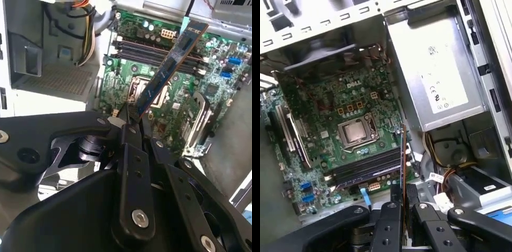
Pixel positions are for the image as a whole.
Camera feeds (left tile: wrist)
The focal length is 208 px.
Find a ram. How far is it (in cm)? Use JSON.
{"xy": [170, 65], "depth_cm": 13.8}
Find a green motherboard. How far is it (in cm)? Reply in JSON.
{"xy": [212, 79], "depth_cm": 36.9}
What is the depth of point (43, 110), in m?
0.24
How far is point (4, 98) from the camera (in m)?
0.22
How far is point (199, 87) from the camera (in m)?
0.38
